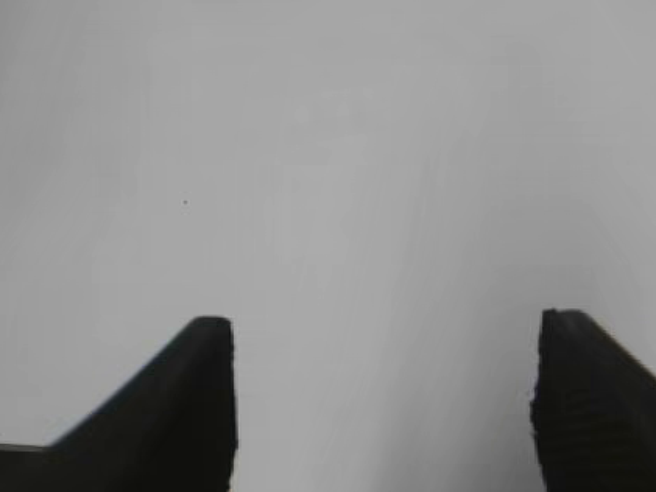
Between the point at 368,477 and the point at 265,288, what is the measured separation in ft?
0.35

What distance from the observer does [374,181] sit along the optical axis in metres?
0.42

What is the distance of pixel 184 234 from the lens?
1.366 feet

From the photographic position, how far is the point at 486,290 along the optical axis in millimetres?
379

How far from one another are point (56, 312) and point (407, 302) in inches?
7.00

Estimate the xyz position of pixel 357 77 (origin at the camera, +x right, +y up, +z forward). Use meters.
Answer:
(0.018, 0.101, 0.453)

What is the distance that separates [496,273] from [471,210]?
39 millimetres

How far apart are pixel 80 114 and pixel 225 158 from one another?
9.6 centimetres

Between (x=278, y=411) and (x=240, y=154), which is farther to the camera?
(x=240, y=154)

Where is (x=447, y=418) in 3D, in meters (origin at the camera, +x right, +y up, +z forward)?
(0.055, -0.079, 0.354)

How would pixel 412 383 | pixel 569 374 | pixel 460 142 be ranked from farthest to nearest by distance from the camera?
pixel 460 142 > pixel 412 383 > pixel 569 374

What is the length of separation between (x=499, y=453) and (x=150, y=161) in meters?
0.25

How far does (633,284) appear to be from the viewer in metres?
0.37

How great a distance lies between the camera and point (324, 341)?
37.8 centimetres

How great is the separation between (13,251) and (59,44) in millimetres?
146

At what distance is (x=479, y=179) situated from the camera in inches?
16.11

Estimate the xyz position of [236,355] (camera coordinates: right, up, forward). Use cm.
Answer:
(-4.4, -5.3, 38.1)

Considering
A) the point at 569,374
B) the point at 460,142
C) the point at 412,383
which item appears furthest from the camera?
the point at 460,142

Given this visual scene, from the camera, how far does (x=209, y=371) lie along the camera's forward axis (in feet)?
0.35

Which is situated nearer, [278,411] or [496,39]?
[278,411]

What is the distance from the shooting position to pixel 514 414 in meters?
0.35

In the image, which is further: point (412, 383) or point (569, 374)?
point (412, 383)

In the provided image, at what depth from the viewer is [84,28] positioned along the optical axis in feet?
1.63
